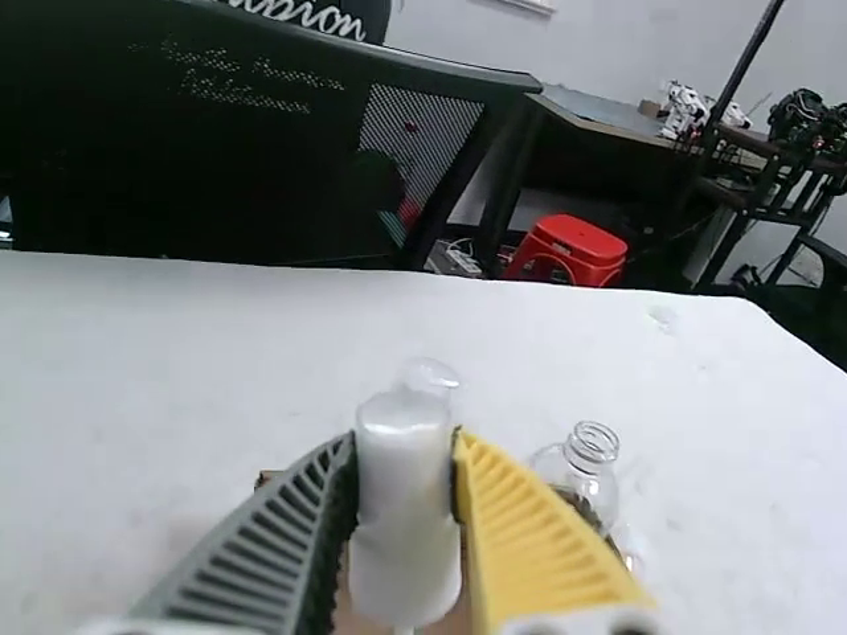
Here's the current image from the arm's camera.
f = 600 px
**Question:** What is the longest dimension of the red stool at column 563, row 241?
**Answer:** Approximately 293 millimetres.

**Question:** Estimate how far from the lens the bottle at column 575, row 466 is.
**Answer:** Somewhere near 235 millimetres.

